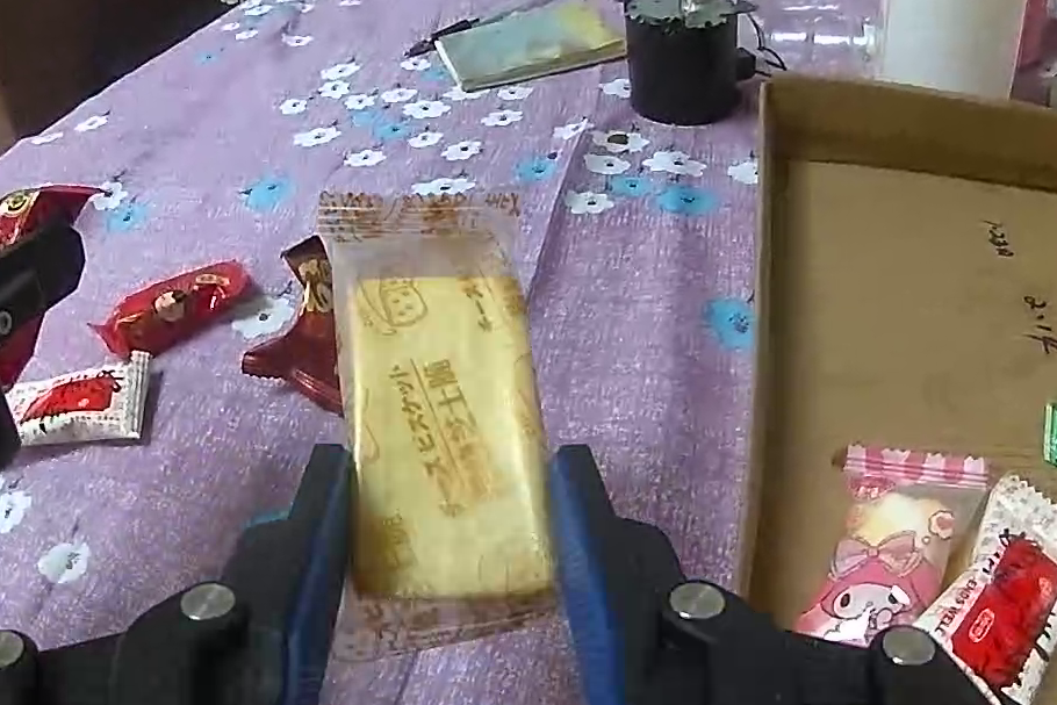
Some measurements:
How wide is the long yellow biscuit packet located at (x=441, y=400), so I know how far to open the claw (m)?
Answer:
The breadth of the long yellow biscuit packet located at (x=441, y=400) is about 0.034 m.
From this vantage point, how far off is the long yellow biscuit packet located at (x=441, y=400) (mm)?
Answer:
From the viewpoint of this photo, the long yellow biscuit packet located at (x=441, y=400) is 127 mm away.
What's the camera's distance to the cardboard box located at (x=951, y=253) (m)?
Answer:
The cardboard box located at (x=951, y=253) is at a depth of 0.220 m.
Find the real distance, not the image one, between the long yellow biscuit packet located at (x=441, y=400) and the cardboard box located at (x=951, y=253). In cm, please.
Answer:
Taking depth into account, the long yellow biscuit packet located at (x=441, y=400) and the cardboard box located at (x=951, y=253) are 21.3 cm apart.
